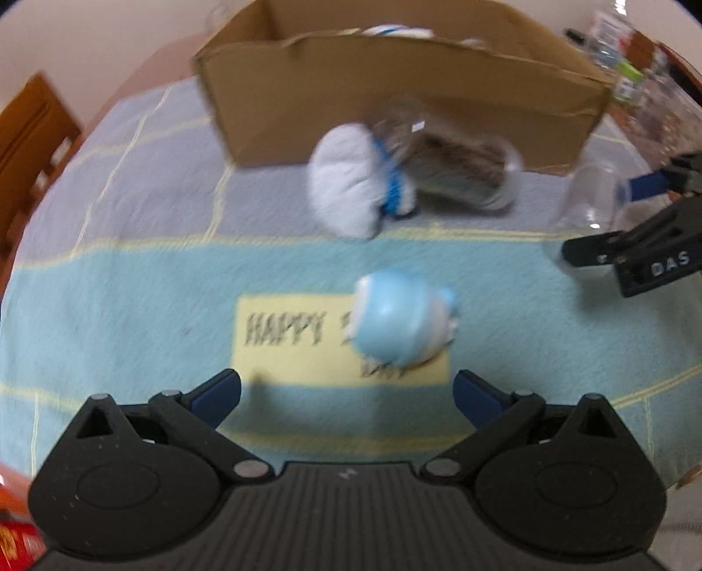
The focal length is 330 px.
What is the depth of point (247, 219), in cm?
21.1
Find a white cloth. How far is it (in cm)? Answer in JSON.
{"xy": [347, 173], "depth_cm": 18.3}
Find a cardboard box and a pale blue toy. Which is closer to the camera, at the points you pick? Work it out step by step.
Cardboard box: at (281, 80), depth: about 16.3 cm
Pale blue toy: at (403, 319), depth: about 13.4 cm
Comparison: 13.4 < 16.3
Answer: pale blue toy
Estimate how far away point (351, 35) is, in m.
0.136
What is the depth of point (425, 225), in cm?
20.5
